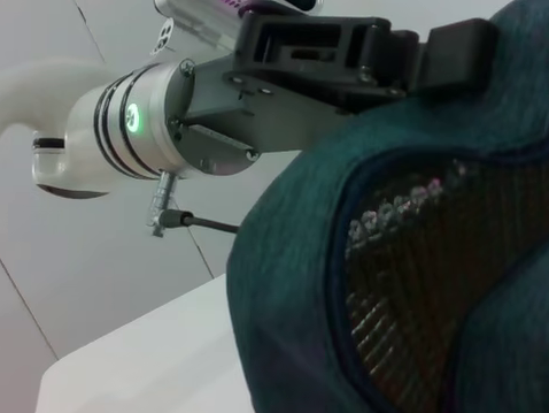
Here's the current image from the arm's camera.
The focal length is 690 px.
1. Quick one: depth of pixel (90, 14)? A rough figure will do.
Depth: 156 centimetres.
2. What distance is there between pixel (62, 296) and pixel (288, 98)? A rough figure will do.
Roughly 144 centimetres.
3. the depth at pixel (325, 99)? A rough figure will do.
I'd estimate 23 centimetres.
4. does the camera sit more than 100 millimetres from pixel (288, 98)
Yep
